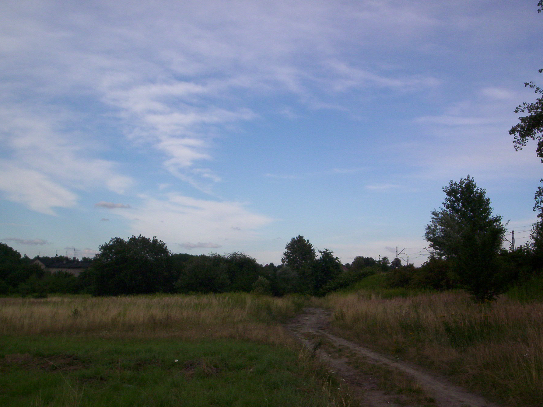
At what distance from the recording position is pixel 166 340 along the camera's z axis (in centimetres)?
1203

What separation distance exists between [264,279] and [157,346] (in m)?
25.5

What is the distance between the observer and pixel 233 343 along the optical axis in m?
11.2

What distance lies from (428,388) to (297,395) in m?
3.20

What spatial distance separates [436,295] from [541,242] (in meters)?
7.69

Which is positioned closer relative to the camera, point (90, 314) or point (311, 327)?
point (90, 314)

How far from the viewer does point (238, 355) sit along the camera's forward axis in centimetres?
941

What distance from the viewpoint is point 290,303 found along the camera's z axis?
26.6 m

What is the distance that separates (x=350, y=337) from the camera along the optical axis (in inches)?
598

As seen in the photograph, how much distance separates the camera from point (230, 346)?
34.3ft

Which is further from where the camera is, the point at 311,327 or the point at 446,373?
the point at 311,327

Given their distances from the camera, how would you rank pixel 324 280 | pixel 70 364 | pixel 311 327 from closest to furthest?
pixel 70 364, pixel 311 327, pixel 324 280

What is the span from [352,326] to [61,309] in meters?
12.6

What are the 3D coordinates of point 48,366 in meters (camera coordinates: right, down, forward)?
(-4.45, 3.25, 7.71)

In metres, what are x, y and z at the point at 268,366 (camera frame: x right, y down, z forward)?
(-0.07, 3.51, 8.29)

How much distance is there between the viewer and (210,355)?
9133 millimetres

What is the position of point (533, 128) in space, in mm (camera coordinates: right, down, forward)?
(8665, -2475, 12784)

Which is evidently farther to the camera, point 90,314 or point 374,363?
point 90,314

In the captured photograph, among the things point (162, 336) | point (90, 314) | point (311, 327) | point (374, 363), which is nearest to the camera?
point (374, 363)

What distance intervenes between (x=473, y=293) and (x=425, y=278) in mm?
13810

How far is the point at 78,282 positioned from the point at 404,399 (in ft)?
182

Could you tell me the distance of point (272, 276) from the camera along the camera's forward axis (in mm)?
55601

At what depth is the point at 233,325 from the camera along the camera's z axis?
50.4ft
